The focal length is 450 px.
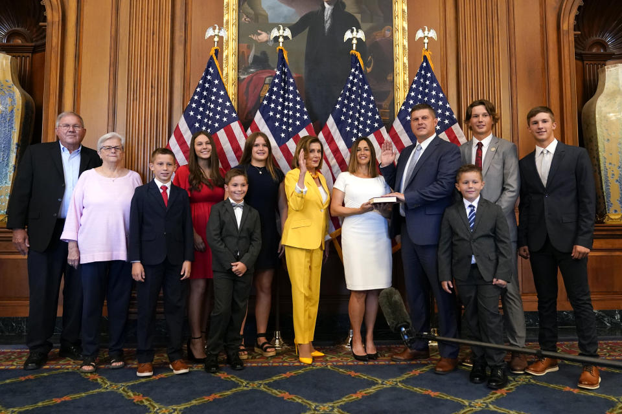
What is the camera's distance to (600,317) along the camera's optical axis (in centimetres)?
486

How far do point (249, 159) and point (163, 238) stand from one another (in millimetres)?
1103

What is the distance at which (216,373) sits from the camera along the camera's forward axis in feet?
10.5

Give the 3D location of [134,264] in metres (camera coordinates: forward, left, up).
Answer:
(3.27, 1.28, -0.42)

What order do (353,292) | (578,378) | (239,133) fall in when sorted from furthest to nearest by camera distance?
(239,133) → (353,292) → (578,378)

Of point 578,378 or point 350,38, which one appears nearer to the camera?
point 578,378

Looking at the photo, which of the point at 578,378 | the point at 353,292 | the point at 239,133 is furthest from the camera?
the point at 239,133

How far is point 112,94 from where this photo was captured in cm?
486

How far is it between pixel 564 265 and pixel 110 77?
466 centimetres

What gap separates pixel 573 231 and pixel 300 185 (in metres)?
1.97

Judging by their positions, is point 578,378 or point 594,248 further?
point 594,248

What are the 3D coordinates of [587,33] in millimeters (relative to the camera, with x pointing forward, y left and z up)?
(5820, -3562, 2242)

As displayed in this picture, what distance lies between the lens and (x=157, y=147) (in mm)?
4852

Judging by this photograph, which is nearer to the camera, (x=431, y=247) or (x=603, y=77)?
(x=431, y=247)

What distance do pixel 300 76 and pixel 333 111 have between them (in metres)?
0.61

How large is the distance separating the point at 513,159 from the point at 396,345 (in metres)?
1.92

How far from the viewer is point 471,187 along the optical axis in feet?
10.4

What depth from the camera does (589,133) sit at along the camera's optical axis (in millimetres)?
5160

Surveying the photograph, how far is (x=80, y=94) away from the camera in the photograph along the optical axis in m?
4.84

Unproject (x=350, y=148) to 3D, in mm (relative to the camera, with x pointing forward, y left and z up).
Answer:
(4781, -415, 621)

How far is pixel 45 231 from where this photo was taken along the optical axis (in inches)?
139

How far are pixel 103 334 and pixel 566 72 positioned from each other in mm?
5694

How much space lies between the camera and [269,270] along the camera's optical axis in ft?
12.7
